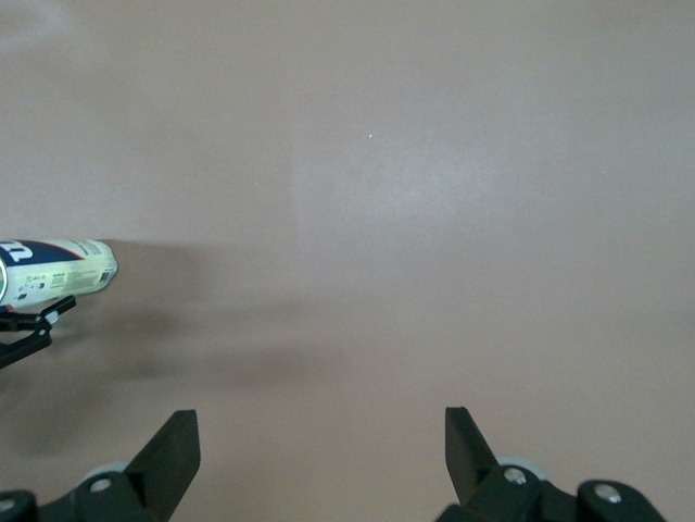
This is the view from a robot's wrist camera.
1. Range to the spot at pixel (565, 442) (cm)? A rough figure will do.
62 centimeters
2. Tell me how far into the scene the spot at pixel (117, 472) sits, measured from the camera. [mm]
110 millimeters
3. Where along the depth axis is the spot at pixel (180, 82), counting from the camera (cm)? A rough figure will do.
58 centimeters
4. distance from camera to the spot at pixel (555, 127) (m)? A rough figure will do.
0.59 meters
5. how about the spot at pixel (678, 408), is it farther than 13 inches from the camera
yes
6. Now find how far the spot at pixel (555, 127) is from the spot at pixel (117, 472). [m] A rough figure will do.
0.65 meters
